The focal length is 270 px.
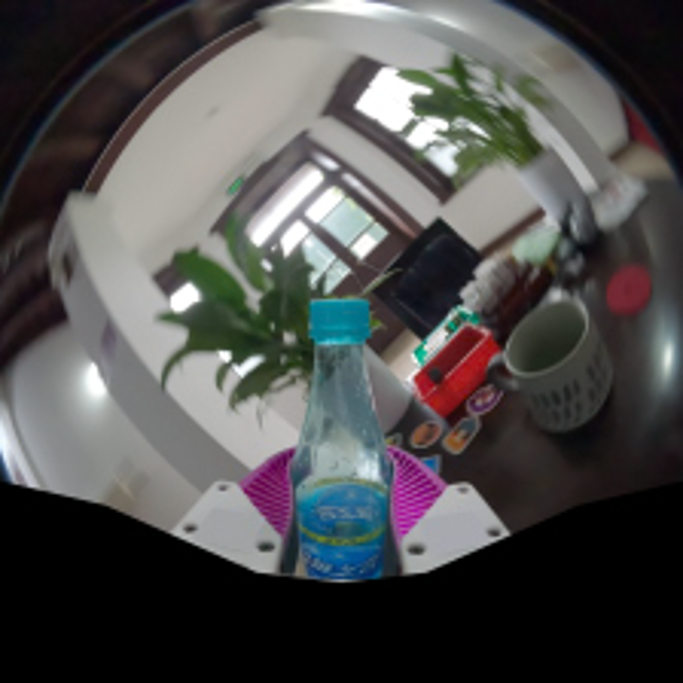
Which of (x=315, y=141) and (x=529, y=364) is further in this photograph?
(x=315, y=141)

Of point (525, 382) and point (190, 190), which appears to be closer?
point (525, 382)

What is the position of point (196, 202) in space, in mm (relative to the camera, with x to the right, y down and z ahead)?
(-1872, -1753, 2682)

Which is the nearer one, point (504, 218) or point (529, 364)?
point (529, 364)

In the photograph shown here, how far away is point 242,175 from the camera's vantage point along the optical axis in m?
2.844

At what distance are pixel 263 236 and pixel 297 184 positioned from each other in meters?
0.841

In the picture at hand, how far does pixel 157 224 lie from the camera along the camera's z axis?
231.2 cm

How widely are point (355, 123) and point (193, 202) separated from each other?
7.229ft

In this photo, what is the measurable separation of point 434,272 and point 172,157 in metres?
2.598

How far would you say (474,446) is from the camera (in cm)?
29.1

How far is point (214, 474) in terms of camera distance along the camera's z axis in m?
0.906

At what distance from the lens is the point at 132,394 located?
33.81 inches

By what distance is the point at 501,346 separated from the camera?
38.7 centimetres

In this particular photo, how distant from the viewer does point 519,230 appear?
2180 millimetres

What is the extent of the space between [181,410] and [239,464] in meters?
0.308

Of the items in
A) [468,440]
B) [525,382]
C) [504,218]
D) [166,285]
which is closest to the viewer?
[525,382]

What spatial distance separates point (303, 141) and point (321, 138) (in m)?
0.234

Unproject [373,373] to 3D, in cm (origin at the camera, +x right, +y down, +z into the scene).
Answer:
(5.7, 6.3, 50.0)

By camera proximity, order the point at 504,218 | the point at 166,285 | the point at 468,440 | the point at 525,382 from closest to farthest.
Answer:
the point at 525,382 → the point at 468,440 → the point at 504,218 → the point at 166,285

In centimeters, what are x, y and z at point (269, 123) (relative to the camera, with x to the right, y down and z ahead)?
(-90.4, -266.9, 234.4)

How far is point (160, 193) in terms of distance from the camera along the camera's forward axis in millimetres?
1957

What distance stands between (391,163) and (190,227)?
275.4 centimetres

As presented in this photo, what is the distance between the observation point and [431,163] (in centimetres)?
230.7
